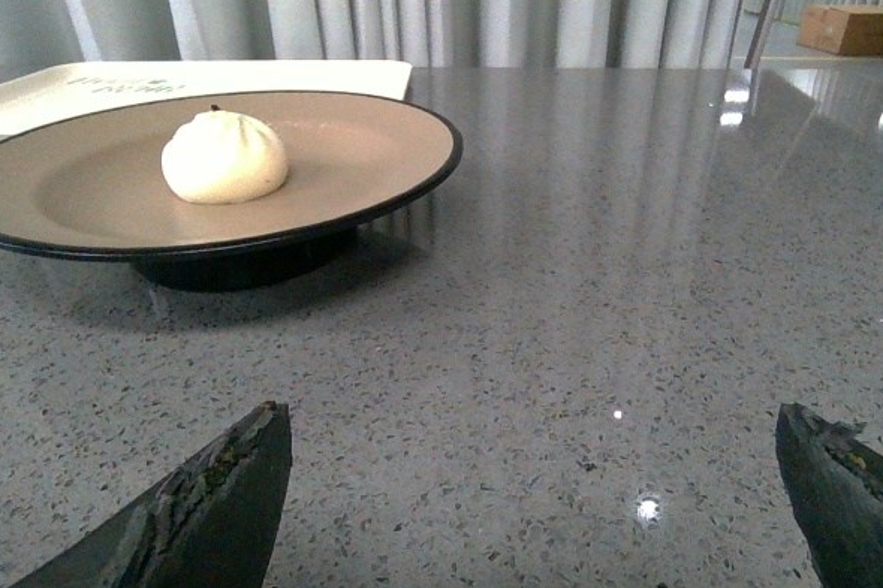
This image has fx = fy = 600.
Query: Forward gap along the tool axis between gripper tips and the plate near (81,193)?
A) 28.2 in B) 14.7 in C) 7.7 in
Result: C)
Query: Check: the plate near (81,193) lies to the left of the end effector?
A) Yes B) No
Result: A)
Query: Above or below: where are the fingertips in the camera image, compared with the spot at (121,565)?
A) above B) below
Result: A)
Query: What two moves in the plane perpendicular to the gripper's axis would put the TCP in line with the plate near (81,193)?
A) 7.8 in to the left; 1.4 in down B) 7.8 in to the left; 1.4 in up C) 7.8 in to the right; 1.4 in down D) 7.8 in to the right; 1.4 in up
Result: A)
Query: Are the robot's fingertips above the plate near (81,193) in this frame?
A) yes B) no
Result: B)
